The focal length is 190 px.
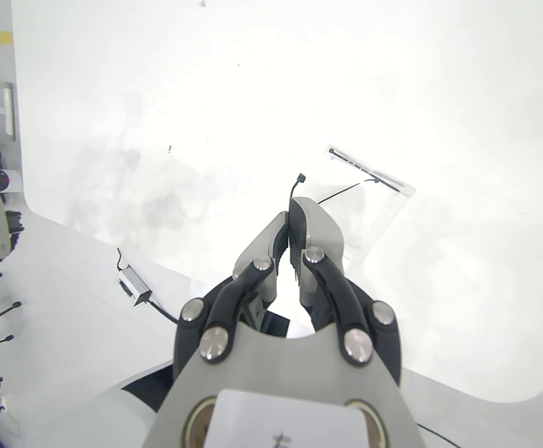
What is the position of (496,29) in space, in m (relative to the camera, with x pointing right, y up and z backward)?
(0.193, 0.166, -0.172)

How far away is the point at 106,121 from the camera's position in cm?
35.3

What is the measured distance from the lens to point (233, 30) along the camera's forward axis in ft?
0.838

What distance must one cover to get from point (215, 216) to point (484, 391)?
395mm

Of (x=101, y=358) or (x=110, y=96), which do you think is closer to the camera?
(x=110, y=96)

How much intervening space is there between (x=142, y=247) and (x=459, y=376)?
50.4 cm

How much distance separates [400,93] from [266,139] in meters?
0.162

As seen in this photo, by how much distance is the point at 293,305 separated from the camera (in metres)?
0.273

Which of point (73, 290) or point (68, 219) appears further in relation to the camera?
point (73, 290)

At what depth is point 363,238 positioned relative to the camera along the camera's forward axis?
0.232 meters

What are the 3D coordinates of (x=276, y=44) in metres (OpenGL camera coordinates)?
(-0.014, 0.209, -0.239)

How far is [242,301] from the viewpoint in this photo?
71 mm

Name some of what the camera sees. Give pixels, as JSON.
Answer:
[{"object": "cable", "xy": [162, 312]}, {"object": "black zip tie", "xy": [299, 180]}, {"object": "clear plastic bag", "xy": [381, 213]}, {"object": "loose zip tie", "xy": [334, 196]}]

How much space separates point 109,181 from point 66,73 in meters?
0.236

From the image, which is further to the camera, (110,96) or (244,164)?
(110,96)

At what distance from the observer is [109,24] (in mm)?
324

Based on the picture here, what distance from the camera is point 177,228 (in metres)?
0.327

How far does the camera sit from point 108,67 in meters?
0.336
